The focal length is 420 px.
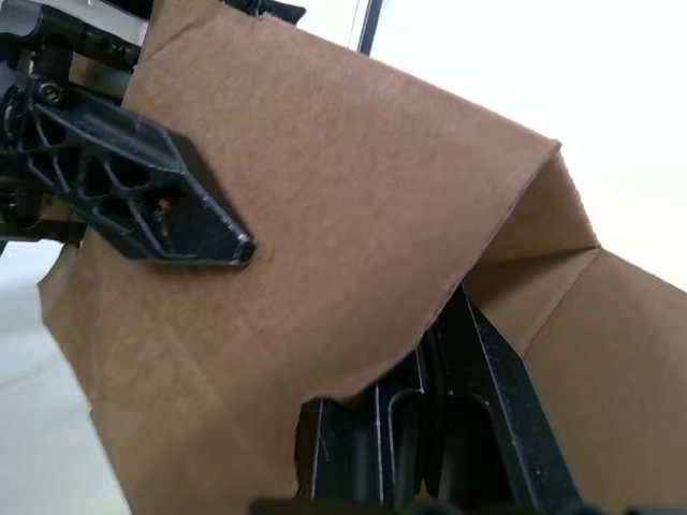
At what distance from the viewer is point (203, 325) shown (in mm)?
83

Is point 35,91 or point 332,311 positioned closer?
point 332,311

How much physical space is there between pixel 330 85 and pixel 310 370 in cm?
5.0

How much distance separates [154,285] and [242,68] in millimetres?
51

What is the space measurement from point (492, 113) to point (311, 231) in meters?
0.034

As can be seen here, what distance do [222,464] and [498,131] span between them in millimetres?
73

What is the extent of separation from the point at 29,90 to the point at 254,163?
2.46 inches

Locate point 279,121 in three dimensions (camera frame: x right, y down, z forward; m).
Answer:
(-0.012, -0.026, 0.081)

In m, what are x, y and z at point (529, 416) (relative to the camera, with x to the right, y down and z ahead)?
(0.026, 0.022, 0.057)

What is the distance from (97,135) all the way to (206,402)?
2.49 inches

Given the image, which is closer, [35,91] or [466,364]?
[466,364]

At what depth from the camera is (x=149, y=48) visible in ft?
0.341

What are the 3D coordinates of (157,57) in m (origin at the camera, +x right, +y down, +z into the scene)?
(-0.045, -0.048, 0.102)

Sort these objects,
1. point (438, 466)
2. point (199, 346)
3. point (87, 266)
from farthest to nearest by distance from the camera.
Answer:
point (87, 266)
point (199, 346)
point (438, 466)

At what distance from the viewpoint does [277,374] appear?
0.235 ft

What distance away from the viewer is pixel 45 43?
10.0cm

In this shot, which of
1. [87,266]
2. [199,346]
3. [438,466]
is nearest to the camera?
[438,466]

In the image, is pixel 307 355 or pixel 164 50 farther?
pixel 164 50

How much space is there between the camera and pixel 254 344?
0.075m

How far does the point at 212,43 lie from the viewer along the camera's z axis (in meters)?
0.094

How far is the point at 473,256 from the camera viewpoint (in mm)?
59

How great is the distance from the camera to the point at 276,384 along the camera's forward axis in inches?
2.81

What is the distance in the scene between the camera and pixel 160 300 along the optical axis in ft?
0.302
